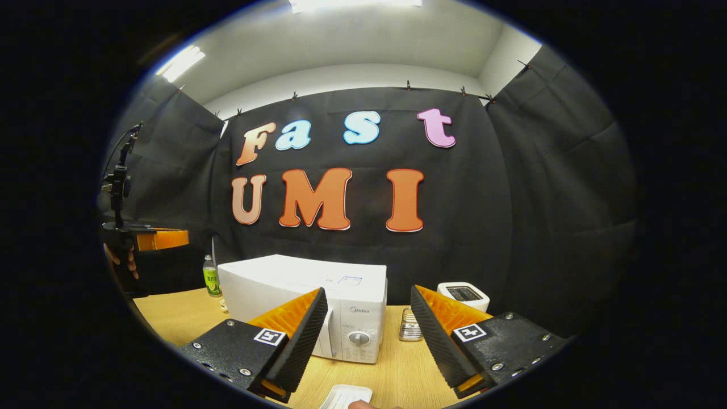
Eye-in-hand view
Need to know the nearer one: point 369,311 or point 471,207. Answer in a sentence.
Point 369,311 is closest.

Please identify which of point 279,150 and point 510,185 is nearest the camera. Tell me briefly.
Point 510,185, I think.

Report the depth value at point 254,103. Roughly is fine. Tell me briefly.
1063 mm or so.

